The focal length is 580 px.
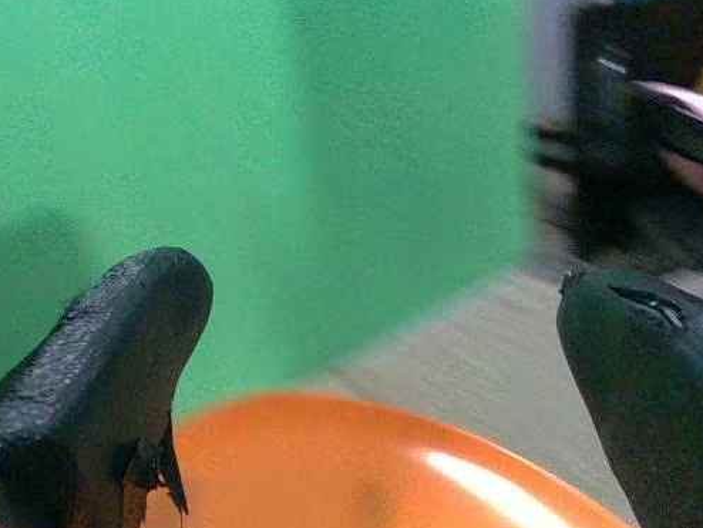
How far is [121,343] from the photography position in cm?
6.9

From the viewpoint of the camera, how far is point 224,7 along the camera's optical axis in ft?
1.115

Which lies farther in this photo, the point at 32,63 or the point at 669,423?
the point at 32,63

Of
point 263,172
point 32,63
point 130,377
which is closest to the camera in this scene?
point 130,377

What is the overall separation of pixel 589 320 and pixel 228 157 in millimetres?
304

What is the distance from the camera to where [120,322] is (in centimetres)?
7.1

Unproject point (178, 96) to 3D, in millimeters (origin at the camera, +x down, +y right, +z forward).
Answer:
(-100, -103, 337)

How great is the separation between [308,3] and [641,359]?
1.151 ft

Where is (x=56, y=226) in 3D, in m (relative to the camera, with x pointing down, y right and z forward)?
(-0.020, -0.163, 0.314)

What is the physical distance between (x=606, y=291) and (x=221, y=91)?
30.7 centimetres

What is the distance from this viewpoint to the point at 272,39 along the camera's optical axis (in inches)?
14.30

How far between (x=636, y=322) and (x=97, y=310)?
0.072 m

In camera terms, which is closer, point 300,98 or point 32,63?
point 32,63

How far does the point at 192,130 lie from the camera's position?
347mm

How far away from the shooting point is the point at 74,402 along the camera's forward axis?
0.198 ft

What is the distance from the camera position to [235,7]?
344 millimetres

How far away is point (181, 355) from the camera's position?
0.300ft

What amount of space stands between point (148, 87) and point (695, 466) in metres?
0.325

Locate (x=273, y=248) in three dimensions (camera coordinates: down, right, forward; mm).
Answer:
(-11, -54, 399)

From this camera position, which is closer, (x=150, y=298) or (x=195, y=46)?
(x=150, y=298)

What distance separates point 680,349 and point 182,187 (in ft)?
1.045

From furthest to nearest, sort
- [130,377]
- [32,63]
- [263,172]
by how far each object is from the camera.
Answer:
1. [263,172]
2. [32,63]
3. [130,377]

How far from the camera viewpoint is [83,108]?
308mm
